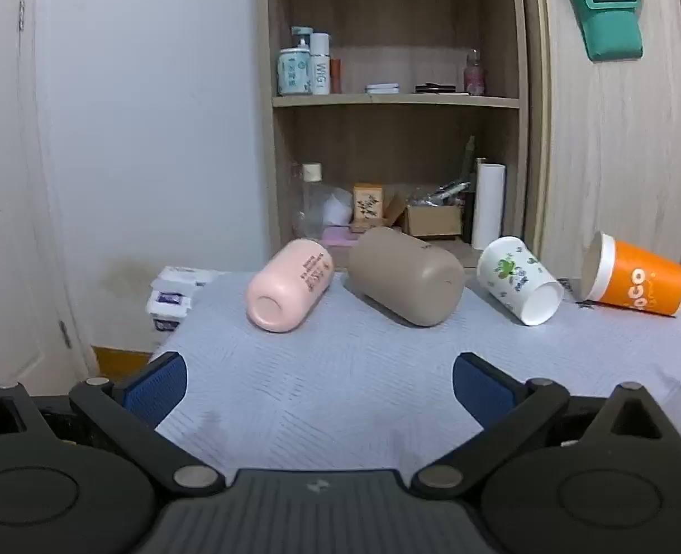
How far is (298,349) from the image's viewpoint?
363 mm

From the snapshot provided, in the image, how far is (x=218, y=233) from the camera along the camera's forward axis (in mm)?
1187

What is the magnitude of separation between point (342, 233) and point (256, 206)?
1.130 feet

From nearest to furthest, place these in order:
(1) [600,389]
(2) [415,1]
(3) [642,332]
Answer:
(1) [600,389]
(3) [642,332]
(2) [415,1]

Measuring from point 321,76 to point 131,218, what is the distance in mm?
799

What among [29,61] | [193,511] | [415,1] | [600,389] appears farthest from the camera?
[29,61]

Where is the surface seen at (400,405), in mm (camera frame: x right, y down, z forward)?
(44, 93, 292)

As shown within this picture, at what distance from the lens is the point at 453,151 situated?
3.192 ft

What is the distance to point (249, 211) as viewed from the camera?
1.154m

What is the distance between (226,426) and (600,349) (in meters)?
0.337

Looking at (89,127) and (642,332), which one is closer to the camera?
(642,332)

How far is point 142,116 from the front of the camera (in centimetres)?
106.0

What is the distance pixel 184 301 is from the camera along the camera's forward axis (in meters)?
0.941

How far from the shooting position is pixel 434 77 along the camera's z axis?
91.3cm

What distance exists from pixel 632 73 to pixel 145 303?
1486 millimetres

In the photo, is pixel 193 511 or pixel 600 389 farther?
pixel 600 389

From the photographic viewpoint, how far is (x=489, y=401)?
120 mm

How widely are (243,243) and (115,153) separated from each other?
0.497 m

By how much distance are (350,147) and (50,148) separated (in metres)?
0.994

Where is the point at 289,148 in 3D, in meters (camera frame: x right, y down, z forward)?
(-0.108, -0.272, 0.854)

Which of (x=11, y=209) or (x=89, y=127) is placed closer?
(x=11, y=209)

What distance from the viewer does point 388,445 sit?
252mm

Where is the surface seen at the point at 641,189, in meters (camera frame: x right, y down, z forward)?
(0.590, -0.159, 0.643)
